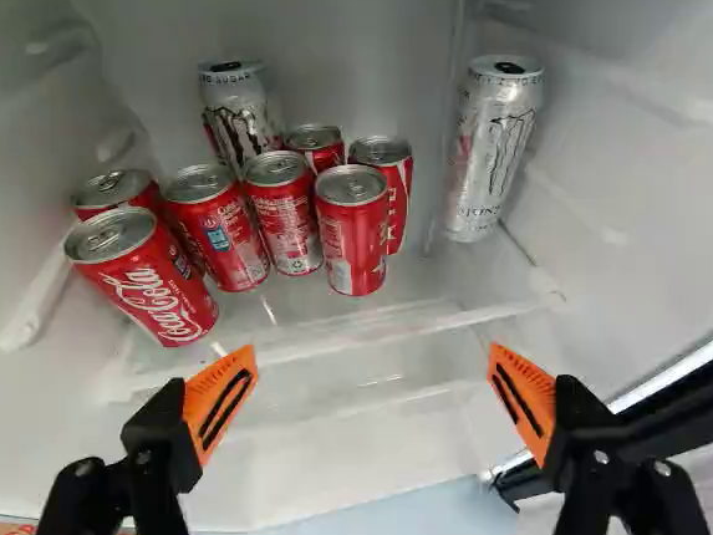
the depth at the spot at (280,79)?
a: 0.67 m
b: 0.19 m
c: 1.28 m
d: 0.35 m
d
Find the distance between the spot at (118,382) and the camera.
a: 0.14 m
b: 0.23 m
b
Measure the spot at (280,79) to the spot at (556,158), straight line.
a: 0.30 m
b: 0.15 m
a
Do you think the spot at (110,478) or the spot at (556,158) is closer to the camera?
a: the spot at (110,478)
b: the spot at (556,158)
a
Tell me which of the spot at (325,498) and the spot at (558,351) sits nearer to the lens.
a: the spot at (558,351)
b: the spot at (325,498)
a
